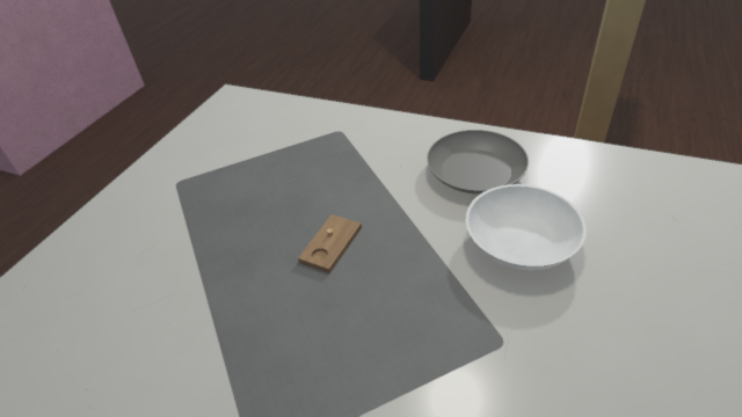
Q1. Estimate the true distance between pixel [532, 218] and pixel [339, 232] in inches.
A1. roughly 8.5 in

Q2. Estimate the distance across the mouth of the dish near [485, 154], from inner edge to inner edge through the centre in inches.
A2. roughly 4.7 in

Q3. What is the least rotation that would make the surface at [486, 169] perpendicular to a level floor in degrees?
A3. roughly 90°

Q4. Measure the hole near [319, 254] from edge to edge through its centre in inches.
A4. roughly 0.7 in

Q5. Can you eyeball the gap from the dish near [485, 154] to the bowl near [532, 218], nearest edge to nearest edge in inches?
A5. roughly 0.4 in

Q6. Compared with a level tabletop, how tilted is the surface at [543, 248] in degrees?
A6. roughly 0°

